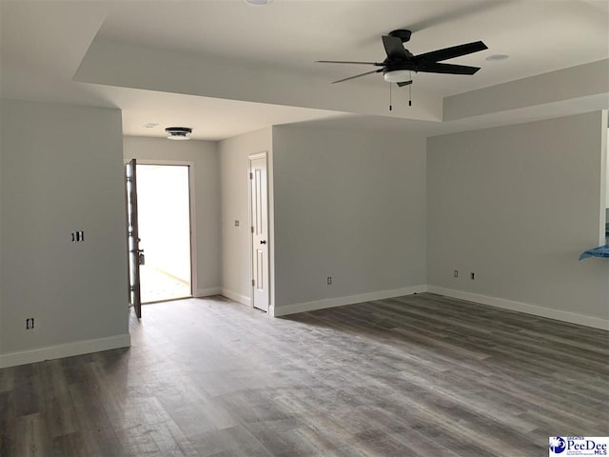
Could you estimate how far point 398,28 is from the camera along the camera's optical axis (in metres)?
3.56

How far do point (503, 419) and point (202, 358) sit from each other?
8.93 ft

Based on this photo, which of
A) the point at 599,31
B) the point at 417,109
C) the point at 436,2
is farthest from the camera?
the point at 417,109

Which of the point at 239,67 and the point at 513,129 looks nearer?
the point at 239,67

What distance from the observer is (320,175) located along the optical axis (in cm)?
647

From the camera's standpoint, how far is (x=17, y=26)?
2.48 m

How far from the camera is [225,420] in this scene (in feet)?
10.8

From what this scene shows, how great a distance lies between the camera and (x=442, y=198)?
735 cm

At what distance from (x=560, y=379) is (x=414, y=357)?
1241 mm

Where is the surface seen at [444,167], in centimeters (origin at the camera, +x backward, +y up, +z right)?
(-727, 95, 217)

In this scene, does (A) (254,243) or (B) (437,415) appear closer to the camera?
(B) (437,415)

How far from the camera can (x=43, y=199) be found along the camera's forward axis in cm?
450

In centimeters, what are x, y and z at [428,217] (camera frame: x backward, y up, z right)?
(-759, 18, 201)

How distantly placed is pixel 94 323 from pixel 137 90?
2380 mm

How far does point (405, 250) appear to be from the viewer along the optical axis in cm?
741

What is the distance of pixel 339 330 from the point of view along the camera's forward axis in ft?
17.9

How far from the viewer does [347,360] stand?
14.7ft

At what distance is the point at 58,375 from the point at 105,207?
1.66m

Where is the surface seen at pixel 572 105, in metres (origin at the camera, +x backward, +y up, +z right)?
(-5.08, 1.33, 2.90)

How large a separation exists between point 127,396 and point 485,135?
560 centimetres

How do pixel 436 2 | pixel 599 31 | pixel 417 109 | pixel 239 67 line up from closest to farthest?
pixel 436 2, pixel 599 31, pixel 239 67, pixel 417 109

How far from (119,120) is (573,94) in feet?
15.2

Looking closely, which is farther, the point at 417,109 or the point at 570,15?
the point at 417,109
